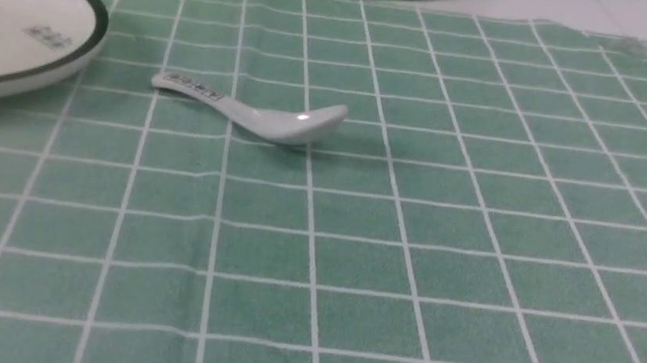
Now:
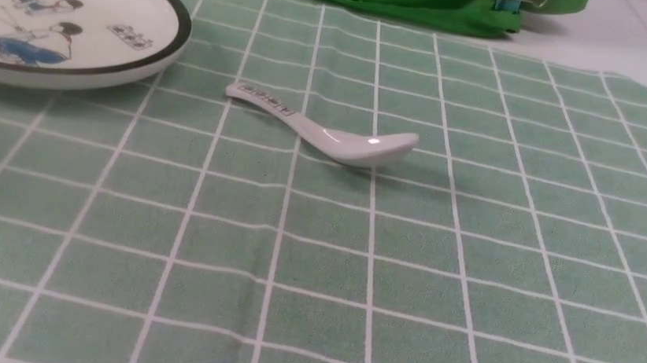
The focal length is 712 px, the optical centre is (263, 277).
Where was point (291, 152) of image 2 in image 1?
[223, 137]
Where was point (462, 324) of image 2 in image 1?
[407, 292]
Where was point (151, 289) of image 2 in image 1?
[88, 295]
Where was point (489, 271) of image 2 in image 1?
[430, 235]
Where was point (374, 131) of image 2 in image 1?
[306, 106]
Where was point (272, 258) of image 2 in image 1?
[211, 247]
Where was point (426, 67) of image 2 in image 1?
[354, 35]
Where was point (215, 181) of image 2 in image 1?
[147, 176]
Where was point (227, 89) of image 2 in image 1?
[153, 79]
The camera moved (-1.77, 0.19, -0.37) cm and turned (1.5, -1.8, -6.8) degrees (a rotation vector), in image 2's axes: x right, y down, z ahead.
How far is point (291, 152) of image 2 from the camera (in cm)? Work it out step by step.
In image 1: (223, 137)
Lens distortion: small
With the camera's turn undone = (223, 137) rotated by (-1.5, 1.8, 6.8) degrees = (261, 154)
Disparity in x = 261 − 291 = -30 px
Pixels from centre = 261 − 263 = -2 px
Depth = (focal length × move right − pixels from centre × move ahead) ÷ disparity = (712 × (-1.77) − (-2) × (-0.37)) ÷ (-30) = (-1260.24 − 0.74) ÷ (-30) = -1260.98 ÷ (-30) = 42.0 cm
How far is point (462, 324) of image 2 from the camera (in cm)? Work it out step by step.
In image 1: (407, 292)
Lens distortion: small
With the camera's turn undone = (407, 292) rotated by (-1.5, 1.8, 6.8) degrees = (427, 329)
Disparity in x = 427 − 462 = -35 px
Pixels from centre = 427 − 263 = 164 px
Depth = (focal length × move right − pixels from centre × move ahead) ÷ disparity = (712 × (-1.77) − 164 × (-0.37)) ÷ (-35) = (-1260.24 − (-60.68)) ÷ (-35) = -1199.56 ÷ (-35) = 34.3 cm
